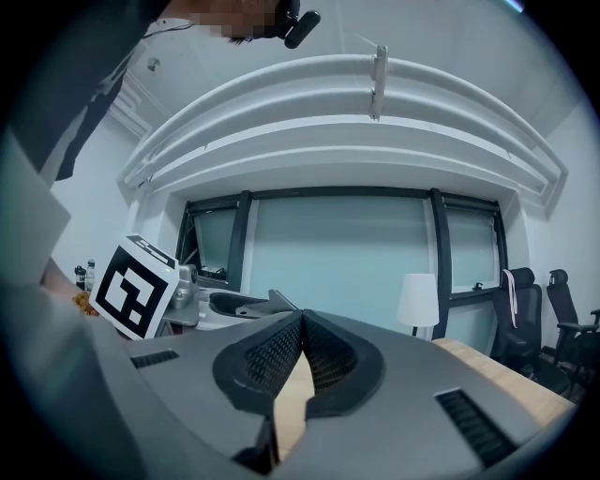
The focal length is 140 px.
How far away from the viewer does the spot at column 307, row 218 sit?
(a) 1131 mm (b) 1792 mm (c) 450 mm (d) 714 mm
a
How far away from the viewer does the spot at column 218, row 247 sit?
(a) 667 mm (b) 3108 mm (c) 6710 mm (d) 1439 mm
d
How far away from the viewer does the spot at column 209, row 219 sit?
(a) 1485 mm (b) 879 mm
a
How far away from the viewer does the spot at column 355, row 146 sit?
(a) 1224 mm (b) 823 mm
b
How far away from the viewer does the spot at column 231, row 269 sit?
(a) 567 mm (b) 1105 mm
b
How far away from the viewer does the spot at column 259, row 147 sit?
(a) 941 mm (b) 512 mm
a
